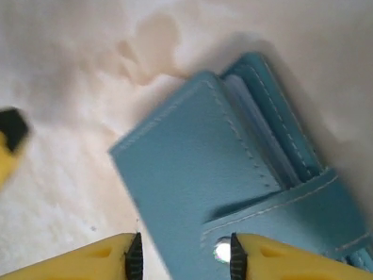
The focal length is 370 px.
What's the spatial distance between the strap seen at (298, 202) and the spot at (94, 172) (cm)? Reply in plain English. The distance is about 14 centimeters.
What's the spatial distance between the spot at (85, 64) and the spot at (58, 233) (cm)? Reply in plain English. The distance is about 14 centimeters.
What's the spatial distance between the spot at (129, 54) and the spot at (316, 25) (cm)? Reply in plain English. The distance is about 9 centimeters.
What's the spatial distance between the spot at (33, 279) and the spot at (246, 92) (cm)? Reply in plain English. The distance is about 7 centimeters.
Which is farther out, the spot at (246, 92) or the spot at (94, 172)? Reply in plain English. Probably the spot at (94, 172).
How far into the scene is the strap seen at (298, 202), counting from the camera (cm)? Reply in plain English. 10 centimeters.
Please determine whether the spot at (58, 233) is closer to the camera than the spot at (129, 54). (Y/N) N
